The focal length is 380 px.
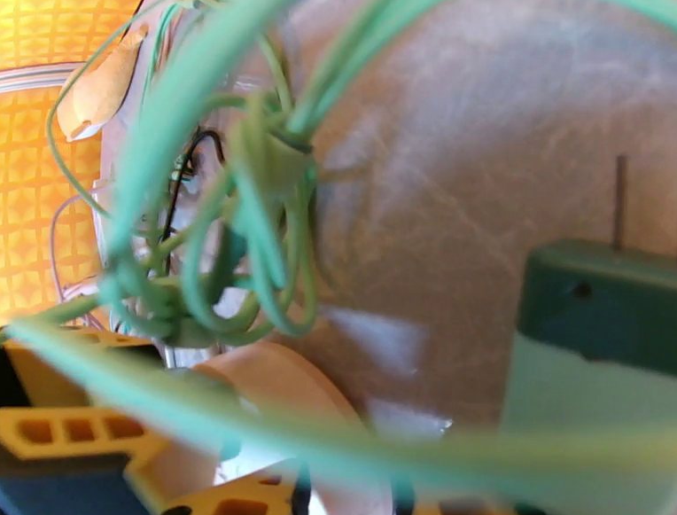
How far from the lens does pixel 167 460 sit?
0.065m

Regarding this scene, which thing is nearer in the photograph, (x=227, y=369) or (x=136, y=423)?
(x=136, y=423)

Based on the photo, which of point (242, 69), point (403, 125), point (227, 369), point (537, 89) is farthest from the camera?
point (242, 69)

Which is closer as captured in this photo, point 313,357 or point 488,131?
point 488,131

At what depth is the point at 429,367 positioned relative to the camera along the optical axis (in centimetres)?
9.2

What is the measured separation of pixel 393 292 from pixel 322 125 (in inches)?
2.19

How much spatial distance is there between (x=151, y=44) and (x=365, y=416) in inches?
13.92

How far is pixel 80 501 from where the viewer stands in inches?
1.71

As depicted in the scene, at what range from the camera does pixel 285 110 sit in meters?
0.122

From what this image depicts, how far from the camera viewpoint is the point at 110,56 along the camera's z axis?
296mm

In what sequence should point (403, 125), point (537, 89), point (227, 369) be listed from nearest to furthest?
1. point (537, 89)
2. point (403, 125)
3. point (227, 369)

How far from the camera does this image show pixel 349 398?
117 millimetres

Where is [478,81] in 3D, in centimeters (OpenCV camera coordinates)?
(3.1, -4.0, 7.3)

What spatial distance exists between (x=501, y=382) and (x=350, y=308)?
0.050 meters

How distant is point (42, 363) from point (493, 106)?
15.4 cm

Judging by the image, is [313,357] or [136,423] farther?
[313,357]

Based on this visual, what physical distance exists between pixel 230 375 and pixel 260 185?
73 millimetres

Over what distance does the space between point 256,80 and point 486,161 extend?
0.105 meters

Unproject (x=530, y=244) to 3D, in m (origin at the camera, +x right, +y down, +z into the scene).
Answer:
(0.040, -0.003, 0.070)

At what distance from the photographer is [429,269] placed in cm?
9.0

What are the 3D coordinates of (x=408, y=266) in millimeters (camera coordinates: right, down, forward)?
(18, 2, 94)

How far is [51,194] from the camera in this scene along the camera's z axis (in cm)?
49.6

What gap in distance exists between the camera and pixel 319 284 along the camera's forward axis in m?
0.121
